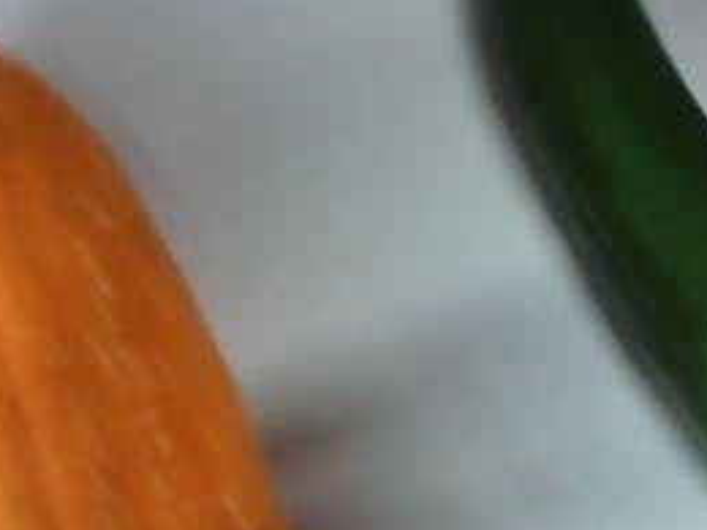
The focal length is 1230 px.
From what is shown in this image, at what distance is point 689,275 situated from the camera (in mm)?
192

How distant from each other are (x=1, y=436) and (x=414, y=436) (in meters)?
0.083

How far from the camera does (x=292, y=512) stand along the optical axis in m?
0.208

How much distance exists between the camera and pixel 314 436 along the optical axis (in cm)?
21.1

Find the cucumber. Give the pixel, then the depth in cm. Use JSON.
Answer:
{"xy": [700, 248], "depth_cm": 19.1}

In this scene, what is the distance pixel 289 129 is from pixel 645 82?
0.193ft

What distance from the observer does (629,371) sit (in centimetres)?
22.3

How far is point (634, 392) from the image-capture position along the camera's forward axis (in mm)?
223

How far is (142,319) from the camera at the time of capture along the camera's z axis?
0.163 m

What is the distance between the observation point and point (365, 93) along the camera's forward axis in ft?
0.732

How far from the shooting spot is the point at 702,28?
229 millimetres

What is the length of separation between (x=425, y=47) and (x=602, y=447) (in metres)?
0.076

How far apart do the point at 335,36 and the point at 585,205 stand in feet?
0.179

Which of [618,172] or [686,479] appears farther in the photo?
[686,479]

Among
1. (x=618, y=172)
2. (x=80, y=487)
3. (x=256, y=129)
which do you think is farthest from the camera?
(x=256, y=129)

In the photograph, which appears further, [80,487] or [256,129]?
[256,129]

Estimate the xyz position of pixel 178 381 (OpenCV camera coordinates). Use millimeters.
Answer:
(-23, 15, 161)

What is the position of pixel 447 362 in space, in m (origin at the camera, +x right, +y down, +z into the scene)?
(0.016, 0.017, 0.218)
